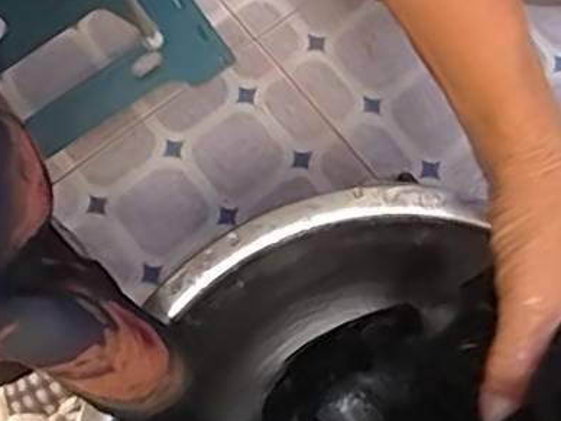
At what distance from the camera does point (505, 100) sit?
0.340 metres

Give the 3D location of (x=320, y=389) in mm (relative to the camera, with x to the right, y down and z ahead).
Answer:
(27, 113, 518)

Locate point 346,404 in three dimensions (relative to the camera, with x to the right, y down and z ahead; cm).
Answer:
(4.3, 12.0, 50.9)

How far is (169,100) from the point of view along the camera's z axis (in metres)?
0.718

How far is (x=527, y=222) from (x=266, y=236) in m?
0.155

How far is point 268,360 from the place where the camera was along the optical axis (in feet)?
1.630

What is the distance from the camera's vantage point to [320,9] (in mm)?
718

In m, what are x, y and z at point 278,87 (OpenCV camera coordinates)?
(0.002, -0.104, 0.709)

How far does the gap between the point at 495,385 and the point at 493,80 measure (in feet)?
0.428

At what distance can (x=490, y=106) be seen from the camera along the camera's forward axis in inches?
13.54

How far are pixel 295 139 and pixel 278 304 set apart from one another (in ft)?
0.797

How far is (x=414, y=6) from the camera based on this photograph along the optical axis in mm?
345

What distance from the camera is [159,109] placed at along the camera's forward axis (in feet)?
2.351

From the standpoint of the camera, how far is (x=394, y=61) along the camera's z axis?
0.693 meters

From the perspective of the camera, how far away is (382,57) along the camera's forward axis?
0.697 m
